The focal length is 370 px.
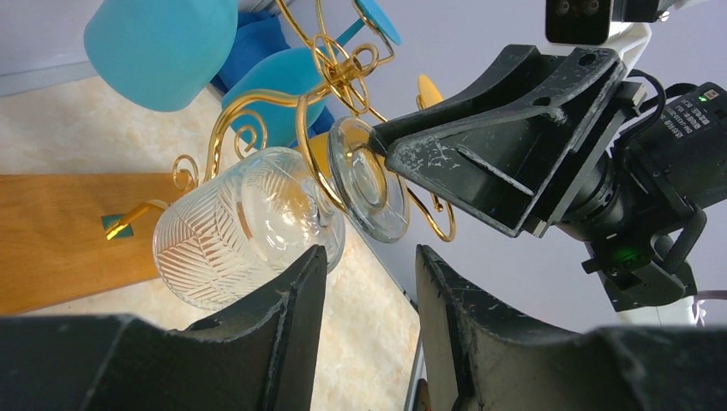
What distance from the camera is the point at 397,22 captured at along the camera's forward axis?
653 millimetres

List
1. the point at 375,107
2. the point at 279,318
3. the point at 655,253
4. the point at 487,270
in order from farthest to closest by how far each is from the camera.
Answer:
the point at 487,270 → the point at 375,107 → the point at 655,253 → the point at 279,318

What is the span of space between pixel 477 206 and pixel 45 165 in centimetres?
42.1

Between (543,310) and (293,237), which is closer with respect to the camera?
(293,237)

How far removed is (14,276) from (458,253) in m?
0.738

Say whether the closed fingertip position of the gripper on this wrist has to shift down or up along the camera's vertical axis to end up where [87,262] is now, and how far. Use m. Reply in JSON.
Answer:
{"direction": "down", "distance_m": 0.035}

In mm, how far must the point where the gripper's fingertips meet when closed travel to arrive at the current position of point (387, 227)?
15

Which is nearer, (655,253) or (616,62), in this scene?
(616,62)

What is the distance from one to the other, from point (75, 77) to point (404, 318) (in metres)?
0.688

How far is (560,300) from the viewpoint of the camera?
2.715ft

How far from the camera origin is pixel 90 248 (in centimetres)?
35.2

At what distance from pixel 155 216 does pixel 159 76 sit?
0.225m

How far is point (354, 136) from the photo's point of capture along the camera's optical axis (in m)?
0.158

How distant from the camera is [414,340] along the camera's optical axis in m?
0.800

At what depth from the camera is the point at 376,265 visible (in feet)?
2.618

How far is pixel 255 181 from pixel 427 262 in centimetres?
9.5

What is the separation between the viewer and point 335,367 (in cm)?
58.0

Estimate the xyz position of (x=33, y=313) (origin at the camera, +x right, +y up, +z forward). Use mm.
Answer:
(-287, -93, 313)

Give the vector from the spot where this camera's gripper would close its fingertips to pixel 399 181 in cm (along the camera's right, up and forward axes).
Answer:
(1.4, 3.1, 2.9)

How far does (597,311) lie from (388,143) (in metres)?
0.849

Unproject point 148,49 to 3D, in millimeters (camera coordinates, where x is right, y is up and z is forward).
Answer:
(-140, 100, 233)

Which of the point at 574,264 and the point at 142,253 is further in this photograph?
the point at 574,264

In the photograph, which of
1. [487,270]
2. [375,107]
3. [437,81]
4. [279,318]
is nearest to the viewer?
[279,318]

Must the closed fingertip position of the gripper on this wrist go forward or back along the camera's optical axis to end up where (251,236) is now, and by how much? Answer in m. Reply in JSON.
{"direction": "forward", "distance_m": 0.022}

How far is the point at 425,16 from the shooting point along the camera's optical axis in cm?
63.6

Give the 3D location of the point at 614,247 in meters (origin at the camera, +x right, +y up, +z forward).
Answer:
(0.175, -0.030, 0.262)

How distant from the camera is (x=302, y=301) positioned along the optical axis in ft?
0.311
